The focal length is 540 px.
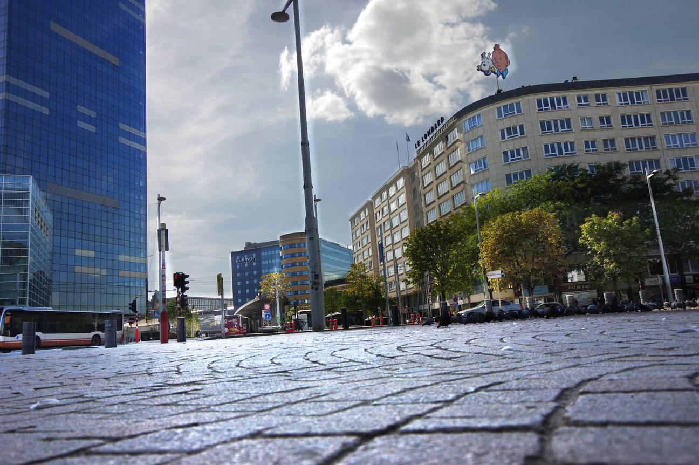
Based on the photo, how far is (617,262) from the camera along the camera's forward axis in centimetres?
4069

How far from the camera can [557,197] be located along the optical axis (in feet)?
161

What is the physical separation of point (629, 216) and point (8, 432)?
53.2m

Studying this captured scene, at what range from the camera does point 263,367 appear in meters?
6.15

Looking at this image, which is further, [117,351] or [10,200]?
[10,200]

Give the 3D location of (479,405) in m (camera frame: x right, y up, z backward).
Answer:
(0.66, -0.87, -2.75)

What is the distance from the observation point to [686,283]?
5572cm

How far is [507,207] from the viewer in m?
50.6

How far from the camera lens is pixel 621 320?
1440cm

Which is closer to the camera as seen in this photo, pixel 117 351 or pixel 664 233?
pixel 117 351

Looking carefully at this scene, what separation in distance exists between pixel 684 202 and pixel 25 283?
7155 cm

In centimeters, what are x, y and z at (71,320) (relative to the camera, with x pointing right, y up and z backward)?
(-2001, -631, -3916)

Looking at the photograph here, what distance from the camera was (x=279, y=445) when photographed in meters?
2.19

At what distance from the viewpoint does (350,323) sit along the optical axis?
6153 centimetres

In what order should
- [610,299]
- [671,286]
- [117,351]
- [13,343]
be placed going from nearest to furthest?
[117,351] < [610,299] < [13,343] < [671,286]

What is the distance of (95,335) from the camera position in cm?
4138

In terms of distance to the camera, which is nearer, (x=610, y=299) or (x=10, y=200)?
(x=610, y=299)

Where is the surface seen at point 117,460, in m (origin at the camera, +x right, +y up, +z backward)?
(-0.91, -0.90, -2.13)

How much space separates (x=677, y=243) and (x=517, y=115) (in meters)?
21.8

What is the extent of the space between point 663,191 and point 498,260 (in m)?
24.5

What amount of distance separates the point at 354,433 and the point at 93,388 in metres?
3.86

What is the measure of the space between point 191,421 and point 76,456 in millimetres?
757

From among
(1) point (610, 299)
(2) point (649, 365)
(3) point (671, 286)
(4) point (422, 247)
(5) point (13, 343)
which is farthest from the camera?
(3) point (671, 286)
